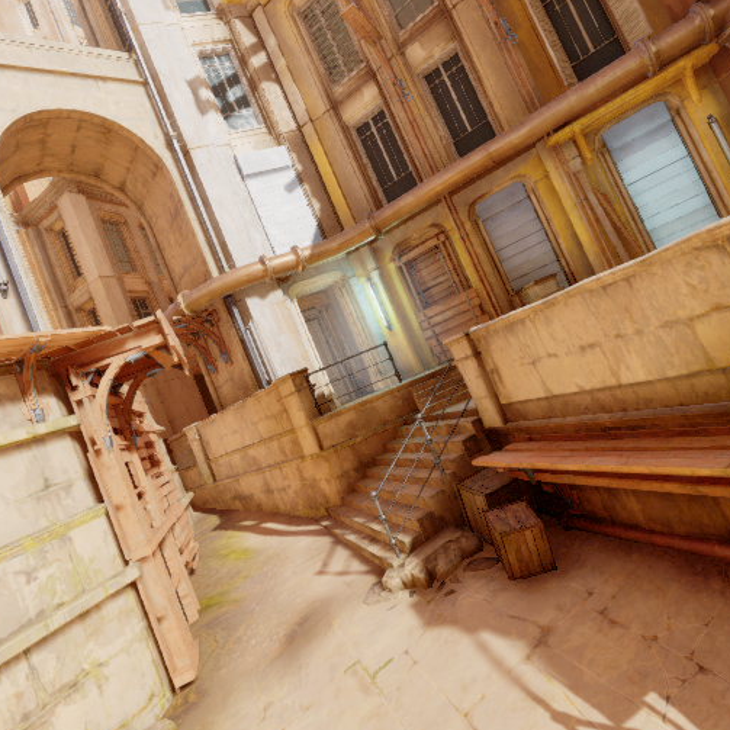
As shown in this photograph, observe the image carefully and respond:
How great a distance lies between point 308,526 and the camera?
34.4 ft

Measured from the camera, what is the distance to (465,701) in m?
4.49

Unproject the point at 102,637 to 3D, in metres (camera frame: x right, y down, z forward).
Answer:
(-3.21, 3.33, 5.50)

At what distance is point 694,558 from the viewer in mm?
4794

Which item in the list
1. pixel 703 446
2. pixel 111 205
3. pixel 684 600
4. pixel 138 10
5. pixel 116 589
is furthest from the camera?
pixel 111 205

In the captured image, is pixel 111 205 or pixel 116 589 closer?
pixel 116 589

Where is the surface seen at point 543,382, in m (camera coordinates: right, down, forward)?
(2.24, 0.22, 6.08)

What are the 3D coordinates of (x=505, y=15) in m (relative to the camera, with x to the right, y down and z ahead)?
(3.25, -8.17, 10.97)

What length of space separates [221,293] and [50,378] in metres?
5.66

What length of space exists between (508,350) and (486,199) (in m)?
6.74

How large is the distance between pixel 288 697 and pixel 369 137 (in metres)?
13.0

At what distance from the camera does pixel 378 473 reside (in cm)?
932

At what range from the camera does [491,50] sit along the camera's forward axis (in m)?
11.1

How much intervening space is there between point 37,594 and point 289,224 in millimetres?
10260

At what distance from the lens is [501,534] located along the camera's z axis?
5.59m

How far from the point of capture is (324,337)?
15.4 meters

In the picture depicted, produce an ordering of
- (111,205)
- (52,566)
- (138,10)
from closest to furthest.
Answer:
(52,566) < (138,10) < (111,205)

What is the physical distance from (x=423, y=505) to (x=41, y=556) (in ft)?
16.6

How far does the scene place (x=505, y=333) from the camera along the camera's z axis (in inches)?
250

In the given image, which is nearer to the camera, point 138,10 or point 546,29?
point 546,29

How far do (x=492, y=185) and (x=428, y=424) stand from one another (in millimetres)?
6426

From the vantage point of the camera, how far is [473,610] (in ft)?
17.8

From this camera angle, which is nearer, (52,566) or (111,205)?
(52,566)
